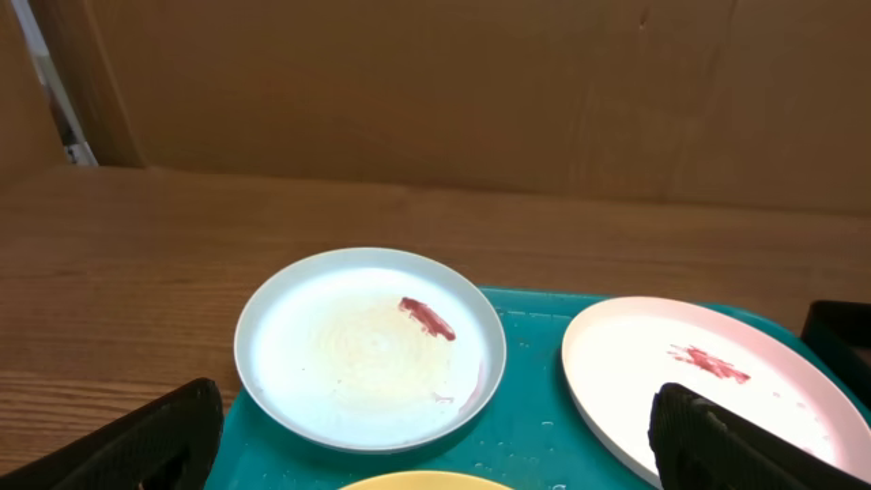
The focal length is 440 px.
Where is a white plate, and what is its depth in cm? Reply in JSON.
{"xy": [370, 335], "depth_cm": 32.9}
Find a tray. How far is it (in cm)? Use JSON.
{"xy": [527, 447], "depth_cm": 26.8}
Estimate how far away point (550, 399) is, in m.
0.301
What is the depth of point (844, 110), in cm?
54.2
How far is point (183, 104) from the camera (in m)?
0.603
